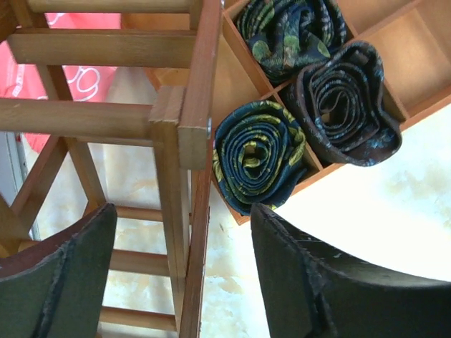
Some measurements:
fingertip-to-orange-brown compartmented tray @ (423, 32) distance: 31.3 centimeters
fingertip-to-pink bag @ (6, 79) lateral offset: 17.2 centimeters left
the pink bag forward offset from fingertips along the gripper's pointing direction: 17.9 centimeters
